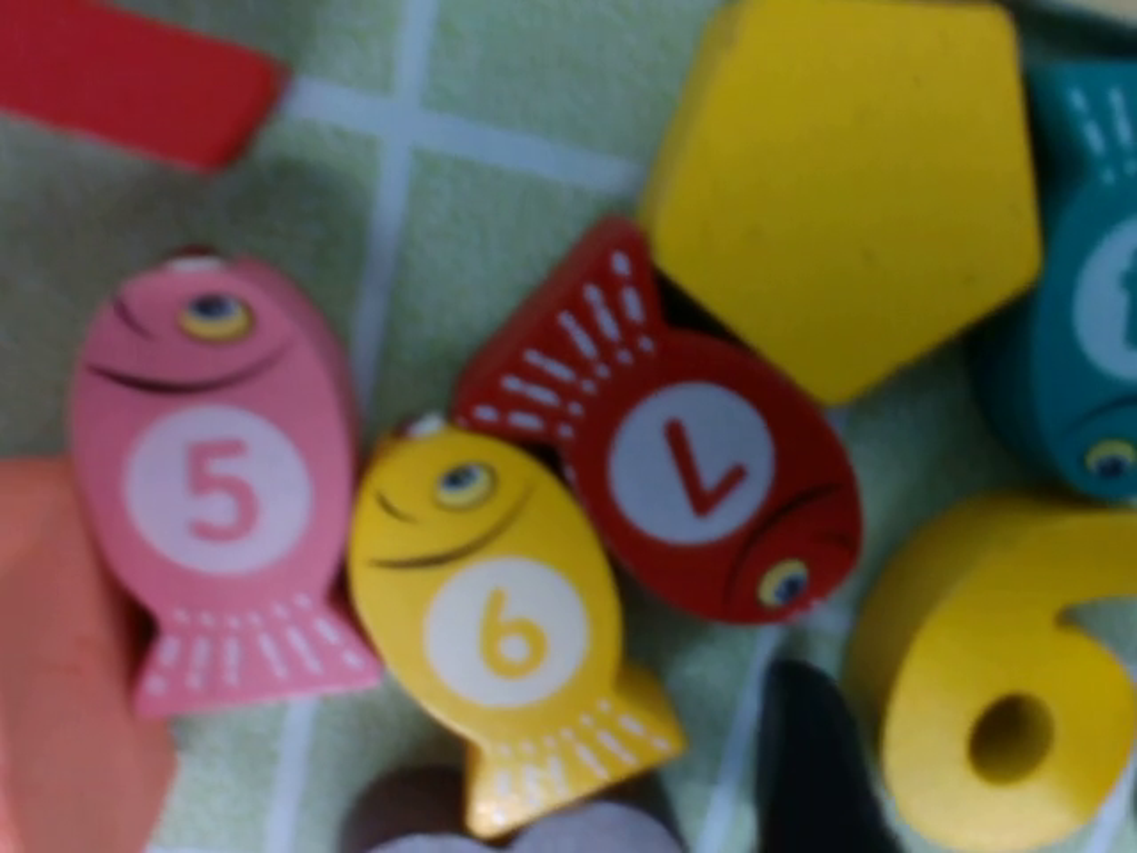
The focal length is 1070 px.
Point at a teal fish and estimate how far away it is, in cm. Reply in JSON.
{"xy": [1084, 302], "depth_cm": 10.2}
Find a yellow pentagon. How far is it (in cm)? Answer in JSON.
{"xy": [853, 176], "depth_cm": 9.6}
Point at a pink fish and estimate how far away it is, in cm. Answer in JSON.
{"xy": [214, 482], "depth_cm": 9.3}
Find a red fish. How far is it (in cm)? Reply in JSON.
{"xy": [684, 455], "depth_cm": 10.0}
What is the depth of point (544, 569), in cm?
10.1
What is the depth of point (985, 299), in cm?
10.1
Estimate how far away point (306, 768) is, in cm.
11.7
